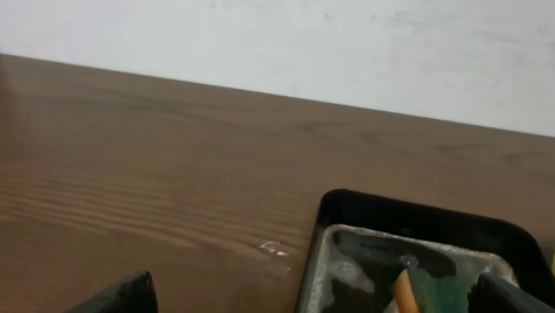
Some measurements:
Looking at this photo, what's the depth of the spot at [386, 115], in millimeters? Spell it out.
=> Five hundred seventy-eight millimetres.
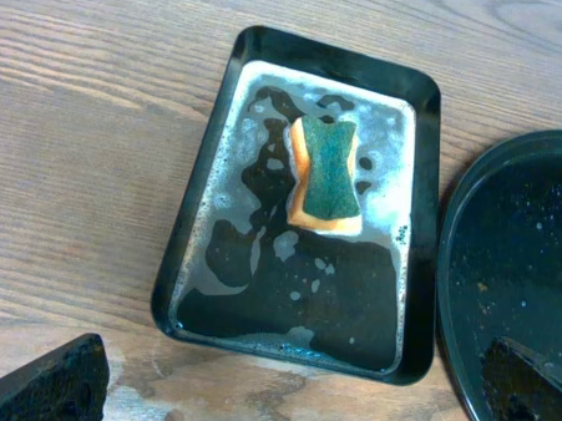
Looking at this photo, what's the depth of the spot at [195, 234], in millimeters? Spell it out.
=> Three hundred five millimetres.
